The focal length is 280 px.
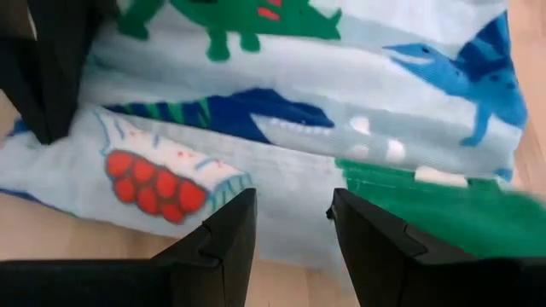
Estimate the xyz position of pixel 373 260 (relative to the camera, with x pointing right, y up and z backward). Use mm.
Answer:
(27, -28, -74)

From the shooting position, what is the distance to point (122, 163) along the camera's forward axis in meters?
0.138

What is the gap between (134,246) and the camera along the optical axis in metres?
0.160

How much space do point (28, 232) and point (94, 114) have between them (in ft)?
0.248

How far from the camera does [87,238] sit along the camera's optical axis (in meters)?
0.156

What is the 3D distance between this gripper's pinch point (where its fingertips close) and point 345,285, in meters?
0.101

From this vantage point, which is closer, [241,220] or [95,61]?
[241,220]

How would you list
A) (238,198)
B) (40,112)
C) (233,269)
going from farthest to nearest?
(40,112)
(238,198)
(233,269)

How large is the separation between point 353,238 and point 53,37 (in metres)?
0.161

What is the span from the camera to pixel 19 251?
14.8 centimetres

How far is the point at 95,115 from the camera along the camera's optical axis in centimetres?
14.7

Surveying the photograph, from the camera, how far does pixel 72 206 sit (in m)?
0.138

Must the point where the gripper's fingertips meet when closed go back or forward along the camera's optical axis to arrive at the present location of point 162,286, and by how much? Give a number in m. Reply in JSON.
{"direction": "back", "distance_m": 0.075}

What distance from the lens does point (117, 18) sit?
0.158 m

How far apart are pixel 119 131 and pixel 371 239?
0.432 feet

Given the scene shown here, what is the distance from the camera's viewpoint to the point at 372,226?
0.073m

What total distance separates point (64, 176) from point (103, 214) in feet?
0.090

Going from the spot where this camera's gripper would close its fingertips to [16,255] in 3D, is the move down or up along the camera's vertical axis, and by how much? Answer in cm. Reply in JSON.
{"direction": "down", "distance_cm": 3.6}

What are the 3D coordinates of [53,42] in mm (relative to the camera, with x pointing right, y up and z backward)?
(-106, 54, -132)

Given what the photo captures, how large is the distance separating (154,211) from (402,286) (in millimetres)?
117

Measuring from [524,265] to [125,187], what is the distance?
5.78 inches

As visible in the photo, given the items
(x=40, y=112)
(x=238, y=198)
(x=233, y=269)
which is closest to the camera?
(x=233, y=269)

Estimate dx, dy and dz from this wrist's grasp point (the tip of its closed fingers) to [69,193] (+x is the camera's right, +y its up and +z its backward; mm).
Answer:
(-113, -1, -29)

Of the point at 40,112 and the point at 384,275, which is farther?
the point at 40,112

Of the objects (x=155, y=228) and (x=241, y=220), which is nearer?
(x=241, y=220)

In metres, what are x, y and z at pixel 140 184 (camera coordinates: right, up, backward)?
(-0.066, -0.015, -0.138)

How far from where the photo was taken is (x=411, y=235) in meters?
0.068
